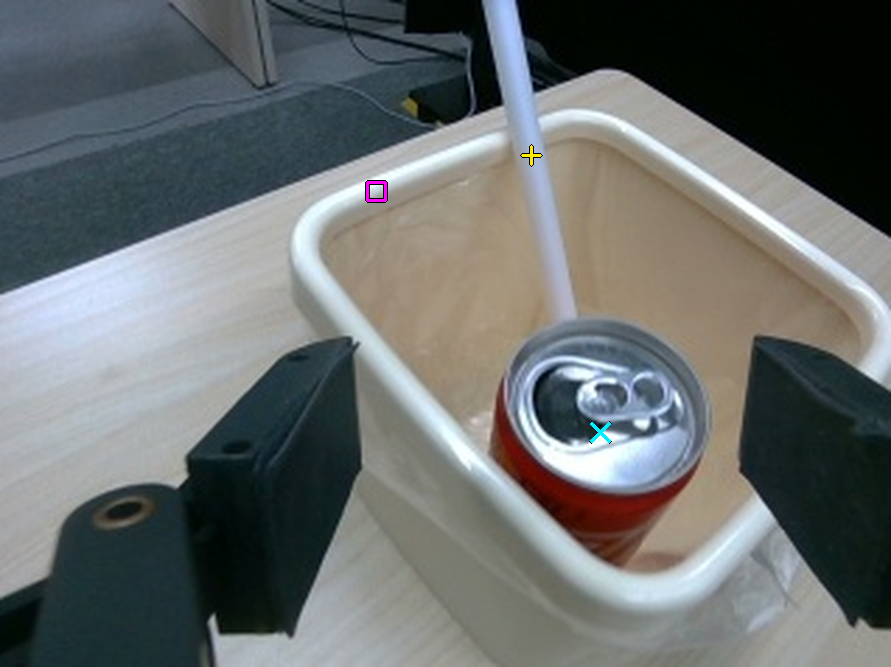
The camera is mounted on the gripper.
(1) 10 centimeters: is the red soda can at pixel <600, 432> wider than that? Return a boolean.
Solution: False
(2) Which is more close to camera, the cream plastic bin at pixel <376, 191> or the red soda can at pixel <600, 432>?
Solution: The red soda can.
